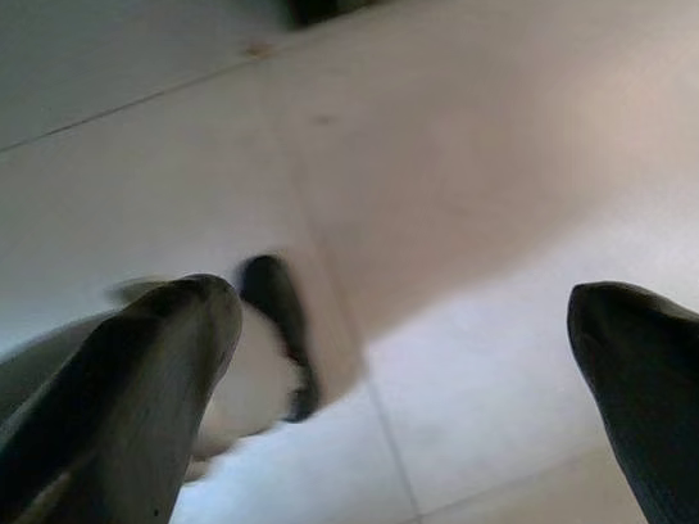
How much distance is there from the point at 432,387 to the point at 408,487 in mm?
129

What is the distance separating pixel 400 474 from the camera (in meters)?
0.65

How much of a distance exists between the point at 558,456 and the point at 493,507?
0.339ft

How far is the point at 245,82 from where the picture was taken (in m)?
0.63

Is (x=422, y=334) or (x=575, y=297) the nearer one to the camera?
(x=575, y=297)

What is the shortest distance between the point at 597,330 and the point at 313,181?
0.56 m

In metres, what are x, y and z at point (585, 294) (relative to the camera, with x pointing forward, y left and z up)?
(0.093, -0.043, -0.006)

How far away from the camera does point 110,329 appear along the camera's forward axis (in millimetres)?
75

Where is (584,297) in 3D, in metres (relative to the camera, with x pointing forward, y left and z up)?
(0.094, -0.043, -0.006)

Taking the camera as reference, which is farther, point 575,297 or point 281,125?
point 281,125

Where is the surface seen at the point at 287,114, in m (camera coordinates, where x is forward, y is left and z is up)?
(0.628, 0.075, 0.178)

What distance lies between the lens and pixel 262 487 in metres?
0.65

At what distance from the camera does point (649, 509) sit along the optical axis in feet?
0.26

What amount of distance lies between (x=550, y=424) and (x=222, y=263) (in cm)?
44.9

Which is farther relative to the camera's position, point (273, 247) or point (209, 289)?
point (273, 247)

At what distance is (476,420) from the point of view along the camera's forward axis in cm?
64.2

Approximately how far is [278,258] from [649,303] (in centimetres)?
56.5

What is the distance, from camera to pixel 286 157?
0.63 meters

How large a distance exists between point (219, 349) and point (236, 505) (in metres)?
0.63

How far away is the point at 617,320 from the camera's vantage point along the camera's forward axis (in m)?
0.08

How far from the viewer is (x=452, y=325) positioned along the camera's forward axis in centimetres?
63.6
